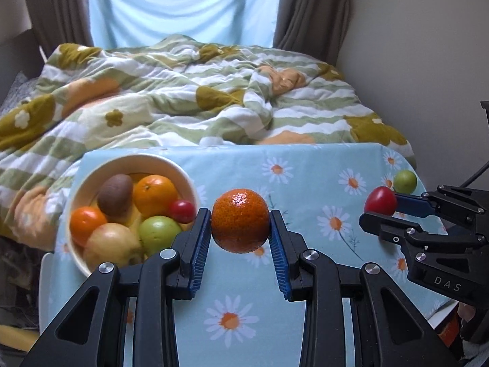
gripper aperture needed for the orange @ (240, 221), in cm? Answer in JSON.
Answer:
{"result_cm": 3.1}
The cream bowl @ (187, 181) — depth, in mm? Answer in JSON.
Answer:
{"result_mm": 273}
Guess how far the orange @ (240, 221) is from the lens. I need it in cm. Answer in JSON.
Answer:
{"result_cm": 10.3}
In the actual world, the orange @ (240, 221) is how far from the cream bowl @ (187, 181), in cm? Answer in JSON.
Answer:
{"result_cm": 18.4}
